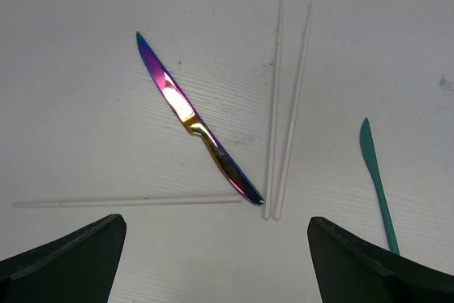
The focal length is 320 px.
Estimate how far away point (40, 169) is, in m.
0.316
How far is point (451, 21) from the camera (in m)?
0.341
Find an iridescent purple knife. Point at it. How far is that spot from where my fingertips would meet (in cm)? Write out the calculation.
Where the fingertips would meet: pixel (215, 222), depth: about 14.9 cm
Iridescent purple knife: pixel (177, 100), depth: about 32.4 cm
Forward = object depth - fingertip depth = 32.4 - 14.9 = 17.5 cm
Right of the fingertips: about -4.5 cm
Down from the fingertips: about -10.5 cm
Straight-line distance = sqrt(forward^2 + right^2 + down^2) = sqrt(17.5^2 + (-4.5)^2 + (-10.5)^2) = 20.9 cm
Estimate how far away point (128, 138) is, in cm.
32.1
